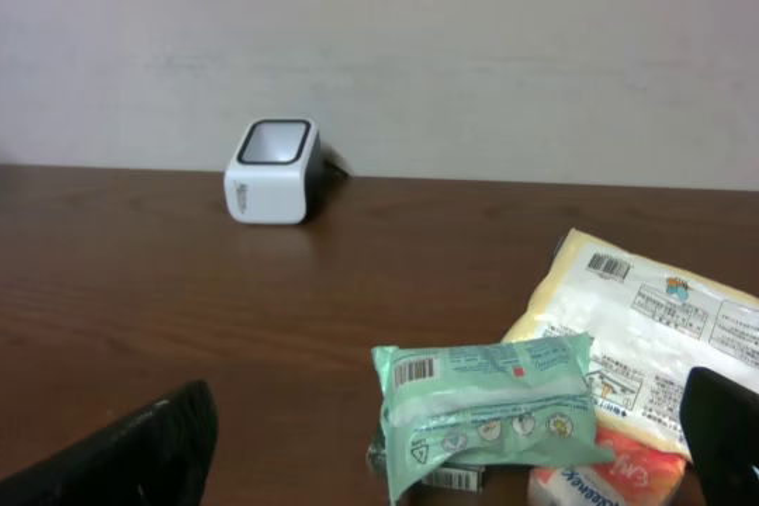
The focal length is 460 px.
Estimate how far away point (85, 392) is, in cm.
31.1
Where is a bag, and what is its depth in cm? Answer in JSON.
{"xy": [697, 338], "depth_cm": 26.6}
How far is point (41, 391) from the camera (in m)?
0.313
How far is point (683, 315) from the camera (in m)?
0.275
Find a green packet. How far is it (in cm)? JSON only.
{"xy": [487, 413], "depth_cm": 22.7}
